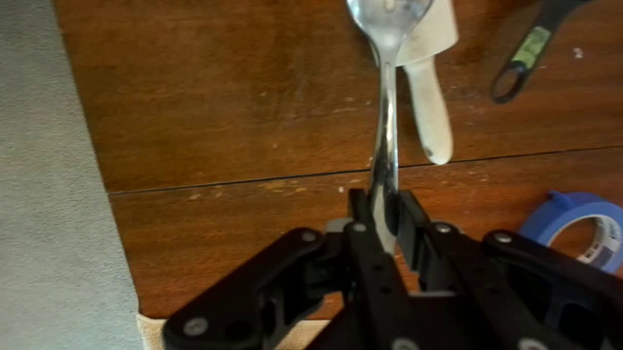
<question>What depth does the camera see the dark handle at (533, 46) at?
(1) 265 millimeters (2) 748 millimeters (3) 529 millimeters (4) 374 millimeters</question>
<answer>(1) 265 millimeters</answer>
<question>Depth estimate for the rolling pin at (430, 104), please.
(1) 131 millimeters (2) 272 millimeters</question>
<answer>(2) 272 millimeters</answer>
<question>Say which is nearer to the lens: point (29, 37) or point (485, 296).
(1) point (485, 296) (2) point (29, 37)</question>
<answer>(1) point (485, 296)</answer>
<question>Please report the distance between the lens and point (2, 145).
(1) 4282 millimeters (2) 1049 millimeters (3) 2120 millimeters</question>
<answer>(2) 1049 millimeters</answer>
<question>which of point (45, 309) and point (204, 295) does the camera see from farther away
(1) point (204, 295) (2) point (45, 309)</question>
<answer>(2) point (45, 309)</answer>
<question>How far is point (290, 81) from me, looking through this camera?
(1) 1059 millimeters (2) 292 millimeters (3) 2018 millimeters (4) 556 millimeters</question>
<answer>(2) 292 millimeters</answer>
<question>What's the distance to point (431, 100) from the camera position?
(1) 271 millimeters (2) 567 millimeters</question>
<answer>(1) 271 millimeters</answer>
